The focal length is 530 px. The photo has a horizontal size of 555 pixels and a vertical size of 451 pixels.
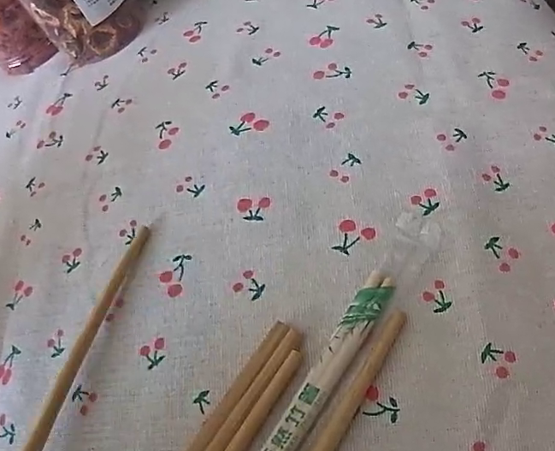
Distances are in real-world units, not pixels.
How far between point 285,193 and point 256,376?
0.248 feet

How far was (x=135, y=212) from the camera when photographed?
22.6 centimetres

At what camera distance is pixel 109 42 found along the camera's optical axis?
0.960 ft

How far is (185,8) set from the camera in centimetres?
30.1

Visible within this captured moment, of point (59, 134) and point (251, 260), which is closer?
point (251, 260)

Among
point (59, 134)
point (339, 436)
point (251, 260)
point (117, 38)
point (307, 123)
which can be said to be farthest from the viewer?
point (117, 38)

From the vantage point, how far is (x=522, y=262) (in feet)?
0.559

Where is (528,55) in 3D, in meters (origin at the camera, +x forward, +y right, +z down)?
(0.222, 0.116, -0.087)

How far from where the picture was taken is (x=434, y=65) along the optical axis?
230 millimetres

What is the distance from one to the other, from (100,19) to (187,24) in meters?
0.050

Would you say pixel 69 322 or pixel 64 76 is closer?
pixel 69 322

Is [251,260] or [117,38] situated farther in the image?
[117,38]

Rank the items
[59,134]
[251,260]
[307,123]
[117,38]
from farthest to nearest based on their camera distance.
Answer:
[117,38] → [59,134] → [307,123] → [251,260]

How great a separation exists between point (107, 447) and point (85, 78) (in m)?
0.213

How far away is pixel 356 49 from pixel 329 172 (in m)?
0.076

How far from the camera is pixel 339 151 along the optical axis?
8.49 inches

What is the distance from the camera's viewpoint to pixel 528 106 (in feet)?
0.674

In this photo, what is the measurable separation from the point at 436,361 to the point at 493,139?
9.7 cm

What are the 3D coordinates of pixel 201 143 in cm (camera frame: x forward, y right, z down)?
(23.6, -3.4, -3.8)

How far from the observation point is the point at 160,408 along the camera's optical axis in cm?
17.5

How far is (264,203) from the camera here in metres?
0.211

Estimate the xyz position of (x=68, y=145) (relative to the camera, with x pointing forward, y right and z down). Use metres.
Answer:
(0.262, -0.108, -0.047)

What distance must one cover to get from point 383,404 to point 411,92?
0.445 ft
